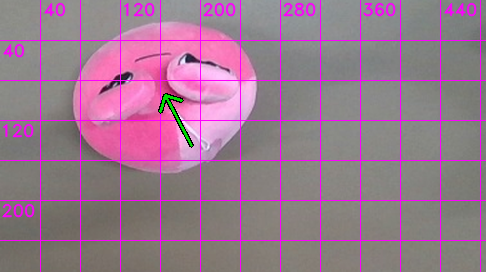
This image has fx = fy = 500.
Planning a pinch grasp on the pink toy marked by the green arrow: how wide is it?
7.4 inches.

